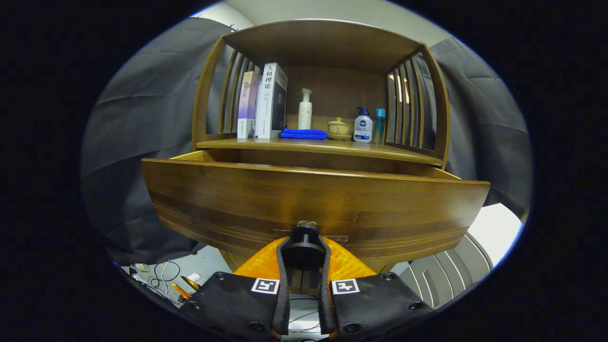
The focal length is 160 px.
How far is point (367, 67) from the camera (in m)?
0.424
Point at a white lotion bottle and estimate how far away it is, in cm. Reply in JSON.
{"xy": [305, 112], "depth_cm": 46.9}
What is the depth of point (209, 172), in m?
0.134
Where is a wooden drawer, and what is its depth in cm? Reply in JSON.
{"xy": [233, 195], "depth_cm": 14.0}
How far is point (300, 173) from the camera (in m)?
0.126
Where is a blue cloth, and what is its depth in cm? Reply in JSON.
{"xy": [317, 134], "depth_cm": 43.8}
